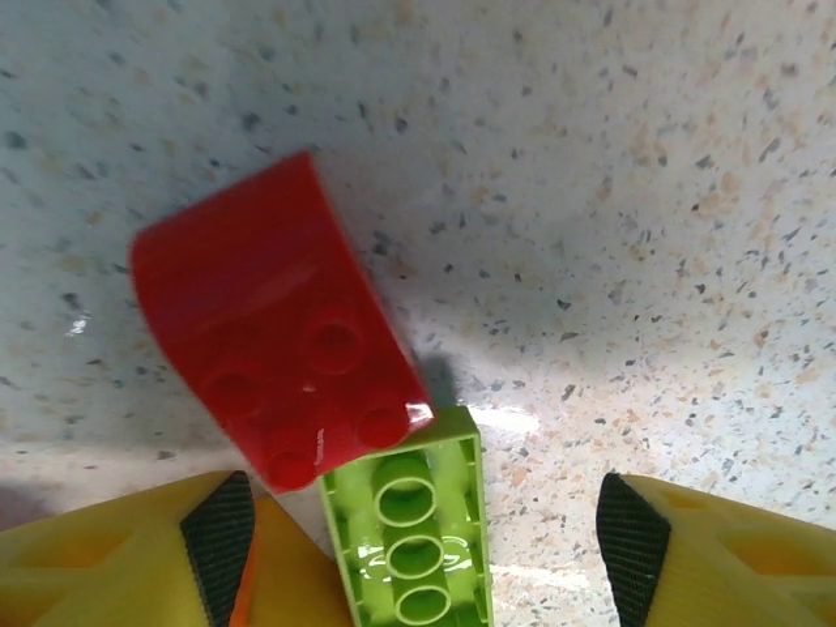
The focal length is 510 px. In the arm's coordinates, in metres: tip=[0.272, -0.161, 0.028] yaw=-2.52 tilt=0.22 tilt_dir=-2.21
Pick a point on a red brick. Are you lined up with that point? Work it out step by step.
Red brick: pixel (268, 366)
Where the gripper would land: (416, 470)
Gap right in the picture ≈ -0.024 m
Gap up in the picture ≈ 0.030 m
Picture right, in the arm's axes = (cos(yaw), sin(yaw)) = (cos(-2.52), sin(-2.52)) = (-0.813, -0.582)
Picture up, in the arm's axes = (-sin(yaw), cos(yaw)) = (0.582, -0.813)
Move = gap right × picture right + gap up × picture up = -0.024 × (-0.813, -0.582) + 0.030 × (0.582, -0.813) = (0.037, -0.010) m
Goal = tip + move = (0.272, -0.161) + (0.037, -0.010) = (0.309, -0.171) m
Distance to move = √(0.037² + (-0.010)²) = 0.038 m
Lined up (within 0.02 m)? 0.038 ≥ 0.02, so no
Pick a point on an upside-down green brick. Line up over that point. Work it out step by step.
Upside-down green brick: pixel (412, 537)
Where the gripper would land: (416, 470)
Gap right in the picture ≈ -0.002 m
Gap up in the picture ≈ -0.016 m
Picture right, in the arm's axes = (cos(yaw), sin(yaw)) = (cos(-2.52), sin(-2.52)) = (-0.813, -0.582)
Picture up, in the arm's axes = (-sin(yaw), cos(yaw)) = (0.582, -0.813)
Move = gap right × picture right + gap up × picture up = -0.002 × (-0.813, -0.582) + (-0.016) × (0.582, -0.813) = (-0.008, 0.014) m
Goal = tip + move = (0.272, -0.161) + (-0.008, 0.014) = (0.264, -0.147) m
Distance to move = √((-0.008)² + 0.014²) = 0.016 m
Lined up already (within 0.02 m)? 0.016 < 0.02, so yes
